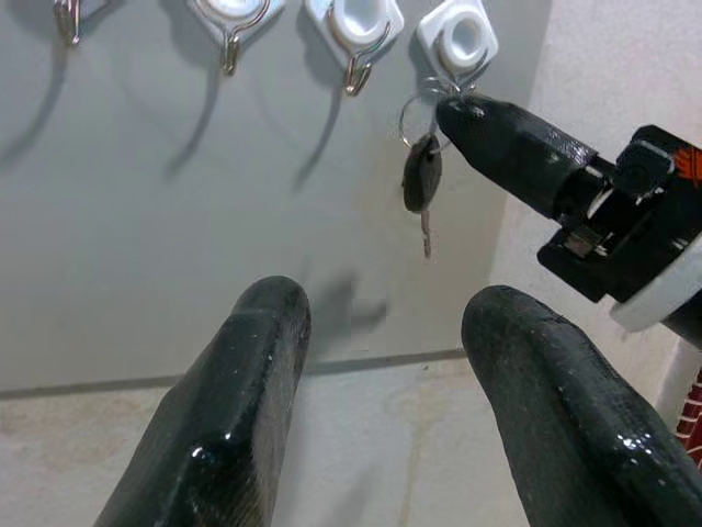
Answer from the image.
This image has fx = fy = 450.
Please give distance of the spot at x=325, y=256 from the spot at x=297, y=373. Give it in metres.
0.156 metres or so.

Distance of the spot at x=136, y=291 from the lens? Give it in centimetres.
About 21.7 centimetres from the camera.

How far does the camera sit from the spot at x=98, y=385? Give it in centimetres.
Roughly 22.6 centimetres from the viewpoint.

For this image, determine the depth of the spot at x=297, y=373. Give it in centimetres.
It's 9.5 centimetres away.

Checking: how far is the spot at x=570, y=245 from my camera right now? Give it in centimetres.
It's 16.9 centimetres away.

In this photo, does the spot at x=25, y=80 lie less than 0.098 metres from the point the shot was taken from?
Nope

